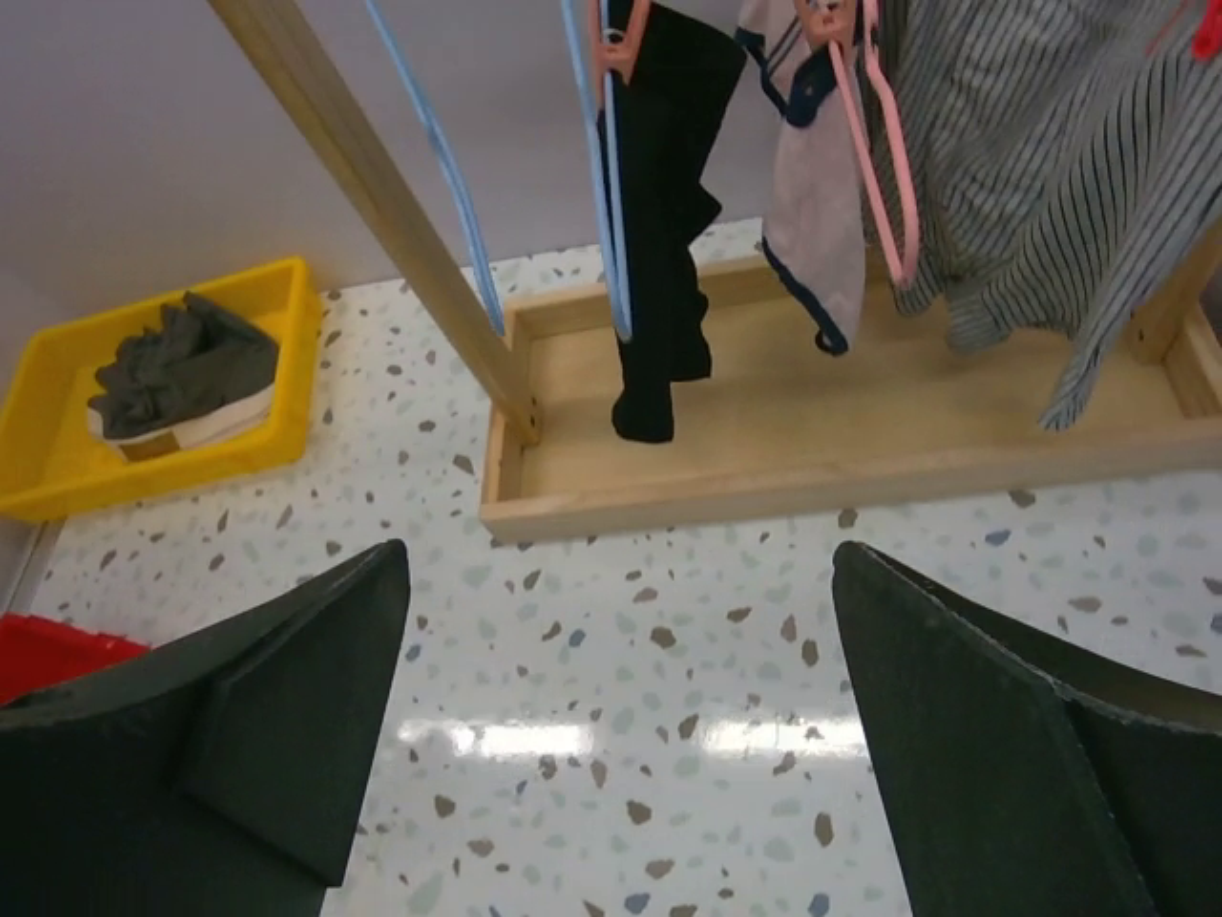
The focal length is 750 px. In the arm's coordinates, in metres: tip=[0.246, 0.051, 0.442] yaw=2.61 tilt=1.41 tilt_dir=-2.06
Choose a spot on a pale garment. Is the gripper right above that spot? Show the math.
Pale garment: pixel (812, 209)
Going straight down, the gripper lands at: (784, 807)
Gap right in the image: about 0.061 m
Gap up in the image: about 0.230 m
Image right, in the arm's axes = (cos(yaw), sin(yaw)) = (cos(2.61), sin(2.61)) = (-0.862, 0.507)
Image up, in the arm's axes = (-sin(yaw), cos(yaw)) = (-0.507, -0.862)
Move = gap right * image right + gap up * image up = 0.061 * (-0.862, 0.507) + 0.230 * (-0.507, -0.862) = (-0.169, -0.167) m
New position = tip + move = (0.246, 0.051) + (-0.169, -0.167) = (0.077, -0.116) m
Distance to move = sqrt((-0.169)^2 + (-0.167)^2) = 0.238 m
Lined up (within 0.02 m)? 0.238 >= 0.02, so no
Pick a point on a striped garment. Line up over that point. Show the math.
Striped garment: pixel (1053, 172)
Going straight down, the gripper lands at: (784, 807)
Gap right in the image: about 0.196 m
Gap up in the image: about 0.287 m
Image right, in the arm's axes = (cos(yaw), sin(yaw)) = (cos(2.61), sin(2.61)) = (-0.862, 0.507)
Image up, in the arm's axes = (-sin(yaw), cos(yaw)) = (-0.507, -0.862)
Move = gap right * image right + gap up * image up = 0.196 * (-0.862, 0.507) + 0.287 * (-0.507, -0.862) = (-0.314, -0.148) m
New position = tip + move = (0.246, 0.051) + (-0.314, -0.148) = (-0.068, -0.097) m
Distance to move = sqrt((-0.314)^2 + (-0.148)^2) = 0.347 m
Lined up already (within 0.02 m)? 0.347 >= 0.02, so no
